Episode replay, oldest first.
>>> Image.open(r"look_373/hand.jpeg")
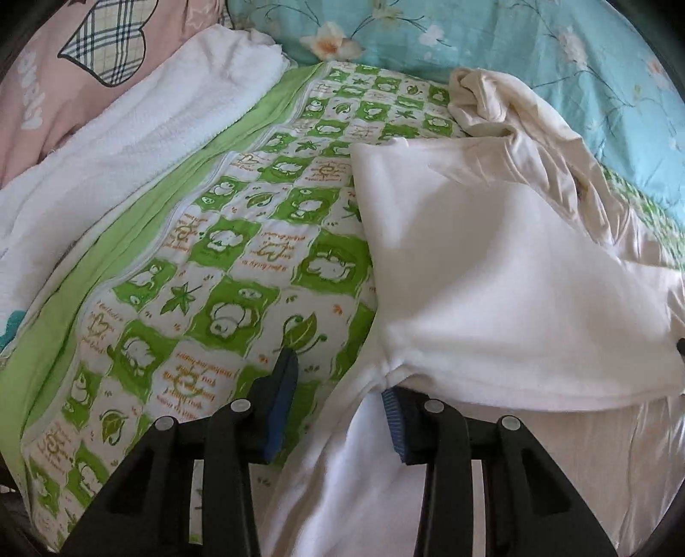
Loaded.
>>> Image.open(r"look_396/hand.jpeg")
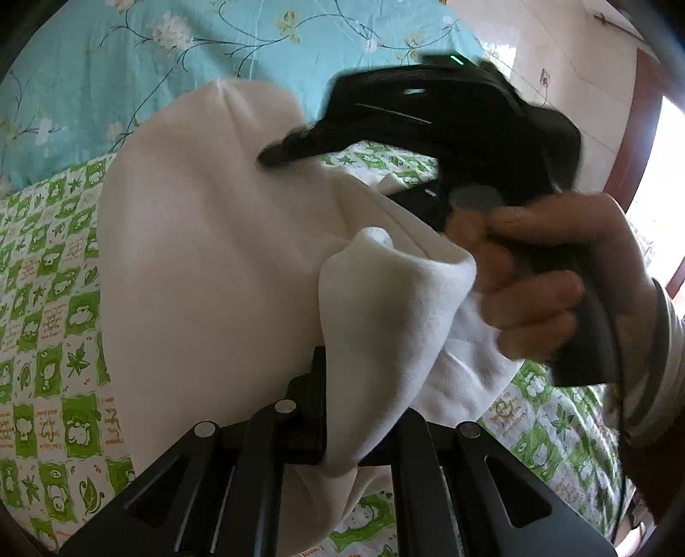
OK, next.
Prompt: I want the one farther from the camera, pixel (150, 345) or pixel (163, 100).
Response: Pixel (163, 100) lies farther out.

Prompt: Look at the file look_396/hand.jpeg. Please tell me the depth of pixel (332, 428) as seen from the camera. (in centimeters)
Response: Maybe 7.2 cm.

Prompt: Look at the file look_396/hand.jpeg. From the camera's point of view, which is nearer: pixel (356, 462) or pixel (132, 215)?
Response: I'd say pixel (356, 462).

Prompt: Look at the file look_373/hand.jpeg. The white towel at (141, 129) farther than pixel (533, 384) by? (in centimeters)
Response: My estimate is 12.7 cm.

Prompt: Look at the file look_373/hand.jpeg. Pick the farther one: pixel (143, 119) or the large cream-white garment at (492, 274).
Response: Pixel (143, 119), I'd say.

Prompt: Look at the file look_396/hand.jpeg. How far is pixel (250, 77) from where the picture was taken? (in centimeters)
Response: Looks like 29.3 cm.

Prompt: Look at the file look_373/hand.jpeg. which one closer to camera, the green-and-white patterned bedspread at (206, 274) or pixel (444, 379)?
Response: Pixel (444, 379) is the nearer one.

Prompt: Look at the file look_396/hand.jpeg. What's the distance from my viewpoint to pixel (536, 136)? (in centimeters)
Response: Pixel (536, 136) sits about 7.7 cm away.

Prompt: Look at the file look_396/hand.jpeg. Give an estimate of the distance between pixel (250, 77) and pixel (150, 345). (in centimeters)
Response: That's roughly 40.2 cm.

